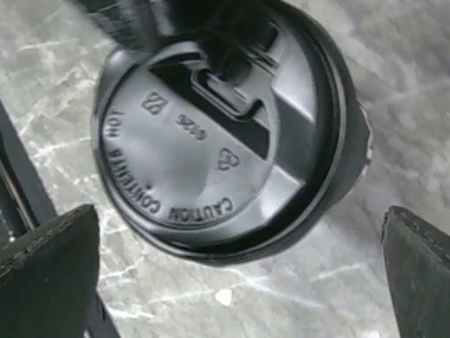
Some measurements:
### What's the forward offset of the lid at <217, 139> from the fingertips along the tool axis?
About 0.024 m

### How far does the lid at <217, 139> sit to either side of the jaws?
Left 0.008 m

